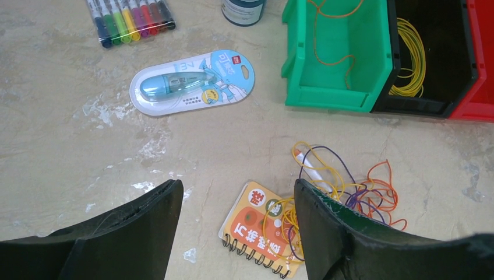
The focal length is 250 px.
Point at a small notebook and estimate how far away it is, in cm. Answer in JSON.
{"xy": [245, 222], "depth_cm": 30.8}
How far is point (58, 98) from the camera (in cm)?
31.5
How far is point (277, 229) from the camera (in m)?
0.312
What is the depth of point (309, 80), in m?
0.368
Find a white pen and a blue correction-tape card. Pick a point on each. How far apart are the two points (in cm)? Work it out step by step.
White pen: pixel (318, 178), depth ≈ 34.0 cm
Blue correction-tape card: pixel (193, 81), depth ≈ 32.7 cm
Difference across the image ≈ 21.1 cm
Depth difference = 34.0 − 32.7 = 1.3 cm
Distance = √(difference across the image² + depth difference²) = √(21.1² + 1.3²) = 21.1 cm
